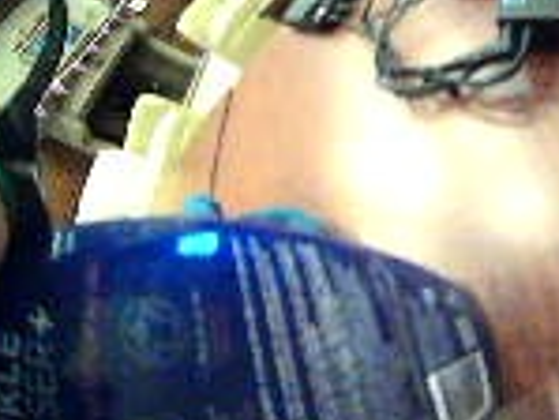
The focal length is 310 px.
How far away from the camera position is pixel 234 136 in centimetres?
49.1

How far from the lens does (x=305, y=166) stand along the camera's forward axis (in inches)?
12.26

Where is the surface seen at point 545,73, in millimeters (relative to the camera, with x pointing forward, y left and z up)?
(136, -175, 90)

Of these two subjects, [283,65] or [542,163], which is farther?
[283,65]

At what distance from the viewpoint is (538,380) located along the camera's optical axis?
0.328ft

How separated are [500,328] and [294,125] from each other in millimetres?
303

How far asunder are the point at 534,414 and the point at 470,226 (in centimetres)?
11.8

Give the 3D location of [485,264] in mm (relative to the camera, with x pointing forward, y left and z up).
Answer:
(146, -114, -34)

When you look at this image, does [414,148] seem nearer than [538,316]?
No

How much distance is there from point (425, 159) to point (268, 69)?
390 millimetres

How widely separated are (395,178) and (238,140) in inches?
12.17

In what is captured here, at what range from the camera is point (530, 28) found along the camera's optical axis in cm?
12.8

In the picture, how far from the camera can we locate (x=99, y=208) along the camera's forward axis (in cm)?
171.2

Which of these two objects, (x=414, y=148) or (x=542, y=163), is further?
(x=414, y=148)

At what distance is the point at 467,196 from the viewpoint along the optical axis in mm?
168

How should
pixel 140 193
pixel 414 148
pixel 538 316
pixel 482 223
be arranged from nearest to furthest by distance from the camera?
pixel 538 316
pixel 482 223
pixel 414 148
pixel 140 193

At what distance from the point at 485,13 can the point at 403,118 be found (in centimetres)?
13.1

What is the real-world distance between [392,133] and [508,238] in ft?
0.431

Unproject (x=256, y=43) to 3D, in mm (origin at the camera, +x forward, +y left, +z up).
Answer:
(1601, 165, 945)

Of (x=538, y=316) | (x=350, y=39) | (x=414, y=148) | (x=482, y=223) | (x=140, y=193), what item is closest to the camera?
(x=538, y=316)

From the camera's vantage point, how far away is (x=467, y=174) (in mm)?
172

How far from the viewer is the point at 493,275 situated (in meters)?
0.140

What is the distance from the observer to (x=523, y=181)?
0.455 feet
